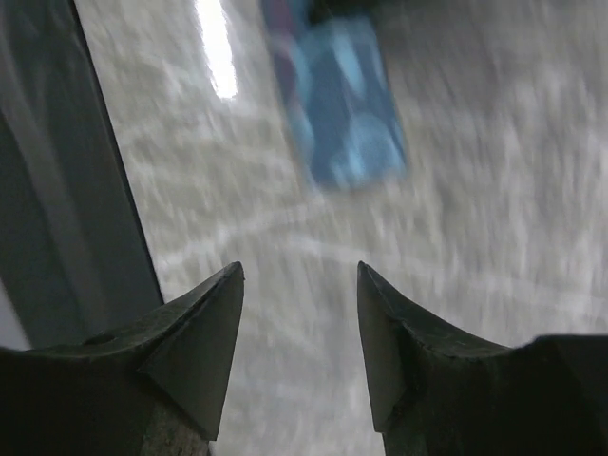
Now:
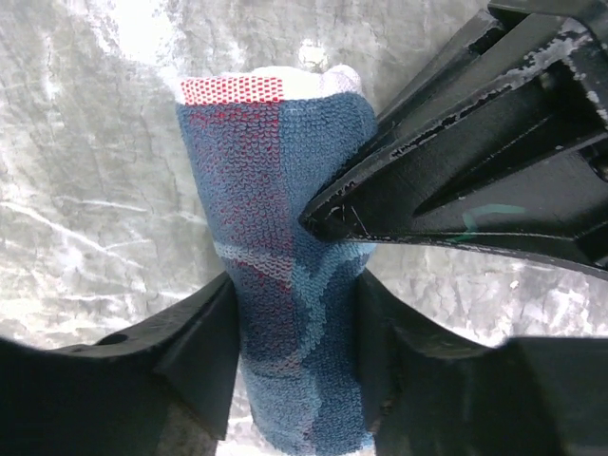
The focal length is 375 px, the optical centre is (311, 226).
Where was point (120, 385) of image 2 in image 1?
on the gripper
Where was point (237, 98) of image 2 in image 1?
out of view
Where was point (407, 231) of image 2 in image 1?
moved
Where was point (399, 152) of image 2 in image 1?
moved
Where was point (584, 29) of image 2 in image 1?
out of view
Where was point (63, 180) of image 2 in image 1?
[166, 35]
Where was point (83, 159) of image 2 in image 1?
[175, 18]
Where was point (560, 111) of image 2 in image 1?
out of view
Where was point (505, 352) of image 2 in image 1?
on the gripper
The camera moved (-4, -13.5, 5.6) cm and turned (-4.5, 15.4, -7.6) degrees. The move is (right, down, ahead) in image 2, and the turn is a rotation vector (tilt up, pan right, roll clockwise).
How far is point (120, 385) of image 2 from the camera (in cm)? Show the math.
In image 1: it moves with the camera, so can't triangulate
Estimated depth ≈ 5.3 cm
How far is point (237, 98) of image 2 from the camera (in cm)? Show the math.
In image 1: out of view, so can't triangulate
Estimated depth ≈ 9.9 cm
